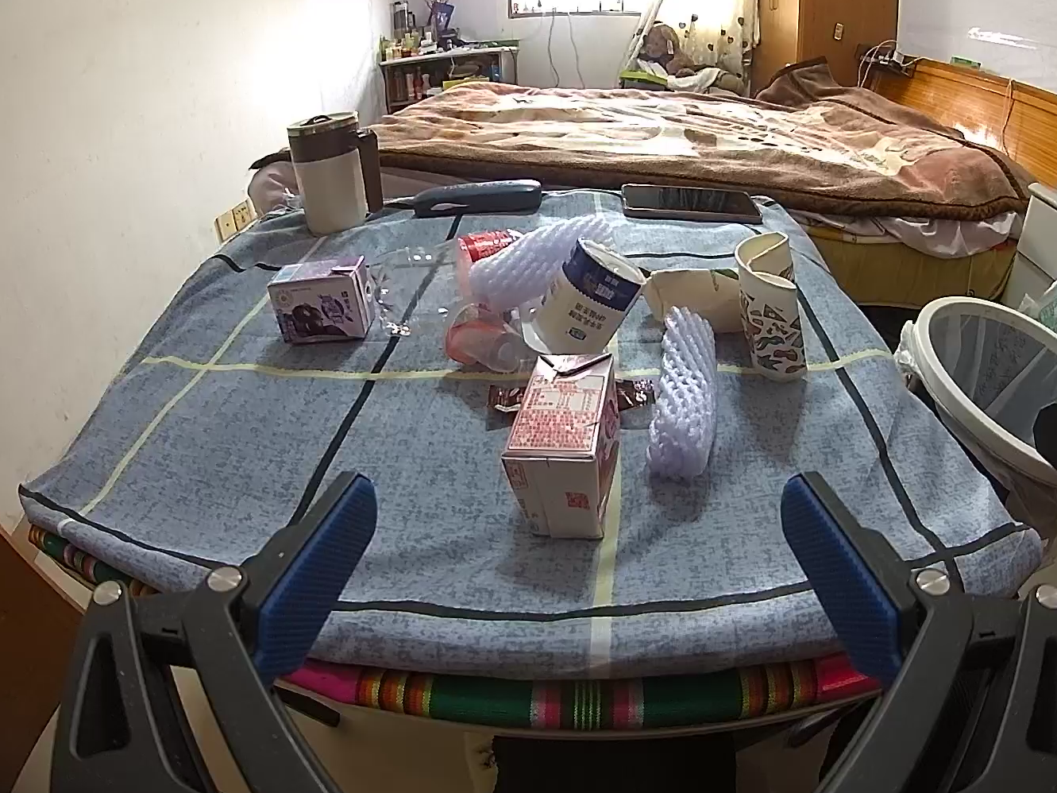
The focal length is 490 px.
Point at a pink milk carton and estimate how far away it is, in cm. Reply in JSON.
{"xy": [565, 455], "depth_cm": 17.8}
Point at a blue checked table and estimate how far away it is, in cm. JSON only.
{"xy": [211, 447], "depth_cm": 23.5}
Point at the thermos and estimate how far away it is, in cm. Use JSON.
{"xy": [330, 177], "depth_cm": 47.1}
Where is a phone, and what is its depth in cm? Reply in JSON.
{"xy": [692, 203], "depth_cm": 53.9}
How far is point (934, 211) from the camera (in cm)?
80.5
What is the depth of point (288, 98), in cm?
156.7
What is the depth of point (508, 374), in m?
0.301
